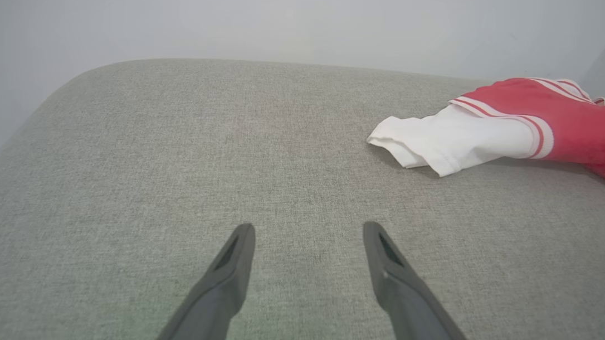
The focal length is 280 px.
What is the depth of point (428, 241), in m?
0.174
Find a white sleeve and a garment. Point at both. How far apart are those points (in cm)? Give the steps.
White sleeve: pixel (451, 140), depth: about 20.1 cm
Garment: pixel (526, 118), depth: about 21.0 cm
Gap in the image plane: about 6.8 cm
Depth gap = 21.0 - 20.1 = 0.9 cm
Straight-line distance = sqrt(gap in the image plane^2 + depth gap^2) = sqrt(6.8^2 + 0.9^2) = 6.9 cm
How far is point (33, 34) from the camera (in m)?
0.445
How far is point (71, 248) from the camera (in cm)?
15.8
